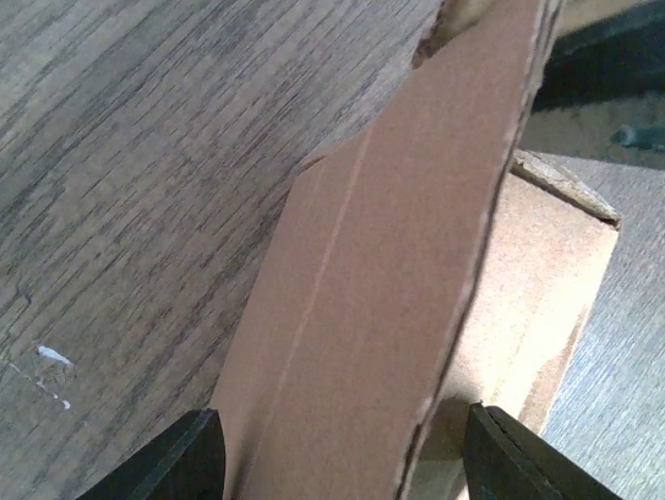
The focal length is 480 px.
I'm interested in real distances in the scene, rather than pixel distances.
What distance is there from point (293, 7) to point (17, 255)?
5.06 inches

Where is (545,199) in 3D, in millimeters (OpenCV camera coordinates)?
(41, -10, 92)

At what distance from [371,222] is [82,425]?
0.448ft

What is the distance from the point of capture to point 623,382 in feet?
0.679

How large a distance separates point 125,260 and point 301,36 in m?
0.102

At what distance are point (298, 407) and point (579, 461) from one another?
6.78 inches

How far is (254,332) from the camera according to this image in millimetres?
147

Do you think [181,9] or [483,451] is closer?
[483,451]

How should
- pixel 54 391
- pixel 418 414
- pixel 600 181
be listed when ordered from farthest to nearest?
pixel 600 181
pixel 54 391
pixel 418 414

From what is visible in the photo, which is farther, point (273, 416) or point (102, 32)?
point (102, 32)

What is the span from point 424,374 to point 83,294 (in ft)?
0.464

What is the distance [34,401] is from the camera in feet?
0.531

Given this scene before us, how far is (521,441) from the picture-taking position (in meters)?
0.073

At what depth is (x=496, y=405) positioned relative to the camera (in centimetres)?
9.3

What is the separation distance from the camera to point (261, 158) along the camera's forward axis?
175 mm

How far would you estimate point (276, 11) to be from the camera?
0.175m

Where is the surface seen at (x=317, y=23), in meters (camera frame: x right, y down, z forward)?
(-0.005, -0.083, 0.178)

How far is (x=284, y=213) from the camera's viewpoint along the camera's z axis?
0.169 m

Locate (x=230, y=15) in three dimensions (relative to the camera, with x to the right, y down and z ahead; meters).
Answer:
(-0.036, -0.083, 0.172)

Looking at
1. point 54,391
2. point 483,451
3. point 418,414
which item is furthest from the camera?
point 54,391

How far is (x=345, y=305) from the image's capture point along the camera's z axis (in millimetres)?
89

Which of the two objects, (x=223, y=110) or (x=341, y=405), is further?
(x=223, y=110)

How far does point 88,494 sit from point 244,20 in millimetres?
159
